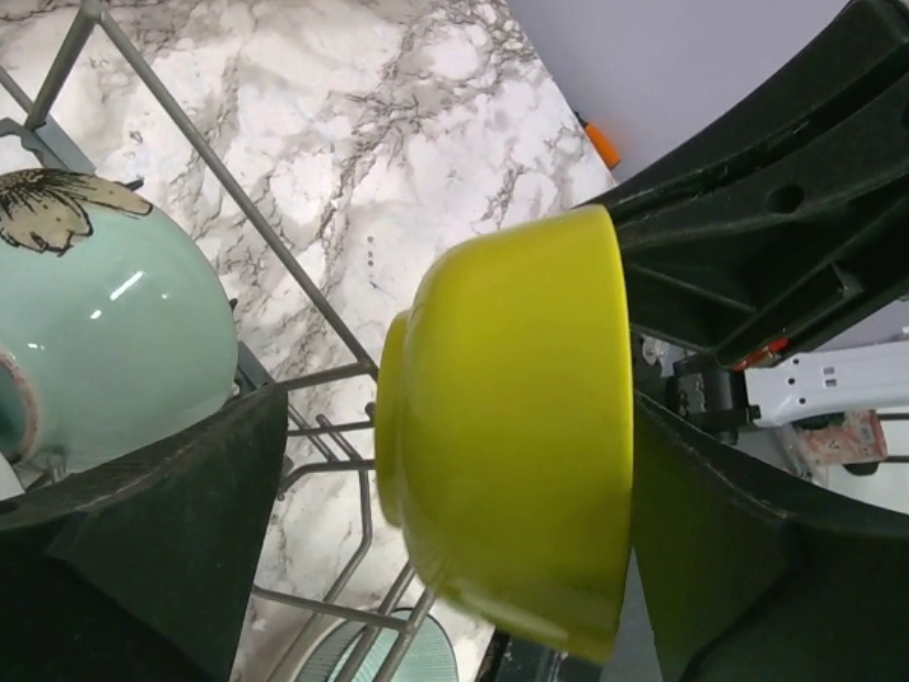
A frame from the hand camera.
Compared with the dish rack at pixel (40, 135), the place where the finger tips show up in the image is lower.
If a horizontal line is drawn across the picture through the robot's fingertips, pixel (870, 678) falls below it.
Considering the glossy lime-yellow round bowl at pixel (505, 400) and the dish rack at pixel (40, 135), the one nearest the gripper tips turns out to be the glossy lime-yellow round bowl.
